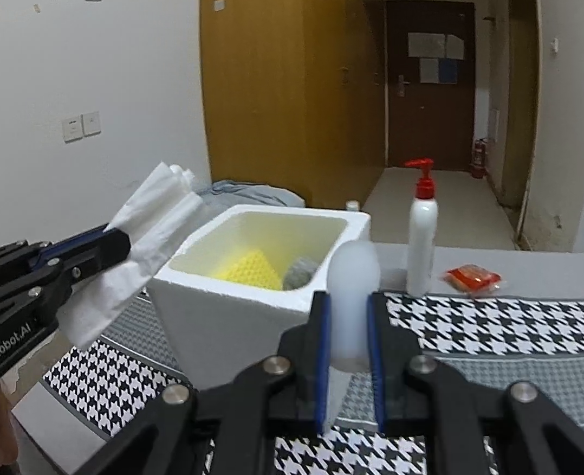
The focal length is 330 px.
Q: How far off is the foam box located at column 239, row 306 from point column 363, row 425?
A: The estimated distance from the foam box located at column 239, row 306 to point column 363, row 425 is 18.0 cm.
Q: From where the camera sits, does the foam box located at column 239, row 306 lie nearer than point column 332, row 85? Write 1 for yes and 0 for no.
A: 1
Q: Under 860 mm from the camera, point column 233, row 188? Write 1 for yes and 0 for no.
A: 0
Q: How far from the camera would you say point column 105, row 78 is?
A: Looking through the camera, point column 105, row 78 is about 103.9 cm away.
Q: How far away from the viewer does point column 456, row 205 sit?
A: In camera coordinates, point column 456, row 205 has a depth of 263.3 cm.
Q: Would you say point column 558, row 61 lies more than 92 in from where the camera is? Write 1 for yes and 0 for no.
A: 0
